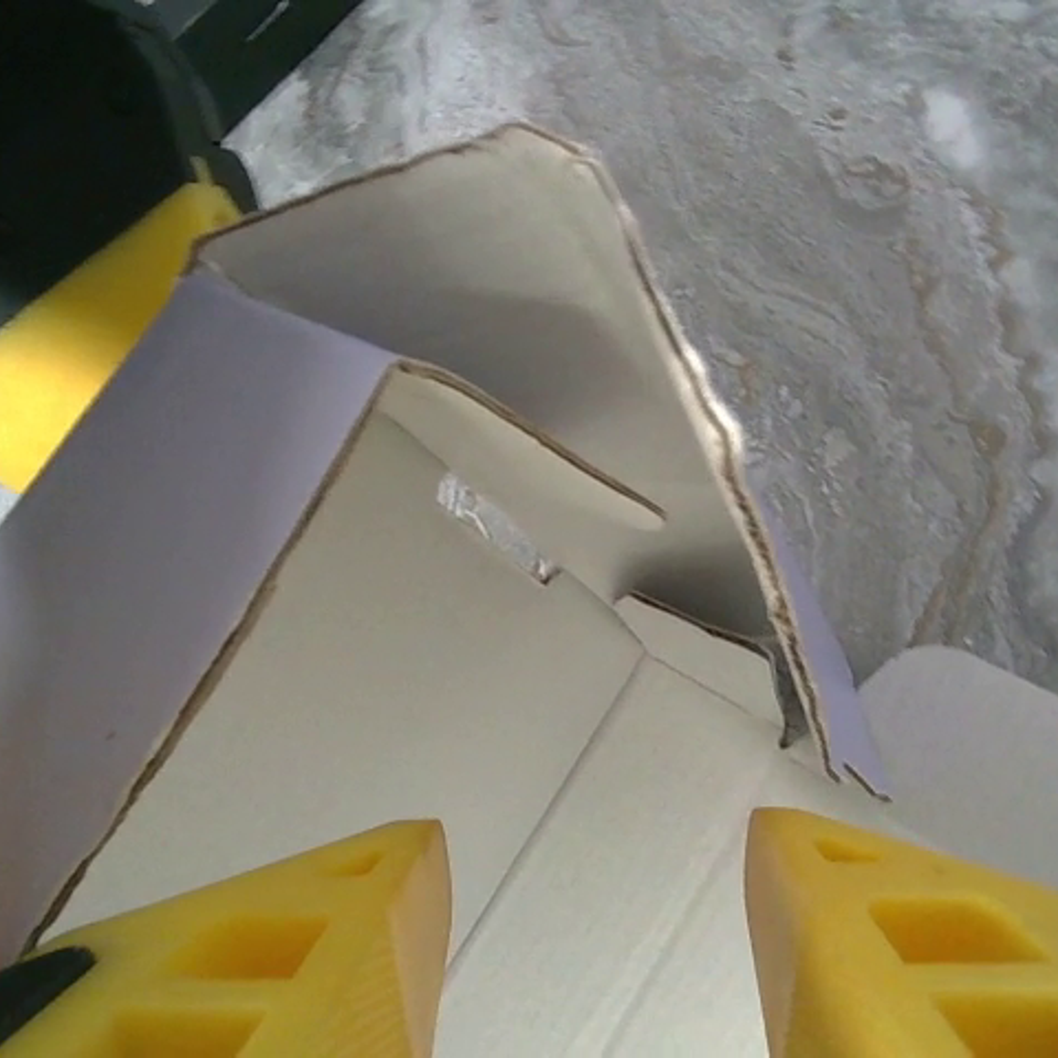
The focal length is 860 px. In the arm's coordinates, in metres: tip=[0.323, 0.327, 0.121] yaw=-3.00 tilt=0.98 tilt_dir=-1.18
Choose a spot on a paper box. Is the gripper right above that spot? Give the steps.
Paper box: pixel (131, 673)
Going straight down, the gripper lands at: (764, 918)
Error right in the picture ~ -0.026 m
Error up in the picture ~ 0.010 m
Picture right, in the arm's axes = (cos(yaw), sin(yaw)) = (cos(-3.00), sin(-3.00)) = (-0.990, -0.141)
Picture up, in the arm's axes = (-sin(yaw), cos(yaw)) = (0.141, -0.990)
Move = error right * picture right + error up * picture up = -0.026 * (-0.990, -0.141) + 0.010 * (0.141, -0.990) = (0.027, -0.006) m
Goal = tip + move = (0.323, 0.327) + (0.027, -0.006) = (0.350, 0.321) m
Length of the move = sqrt(0.027**2 + (-0.006)**2) = 0.028 m
Lined up (within 0.02 m)? 0.028 >= 0.02, so no
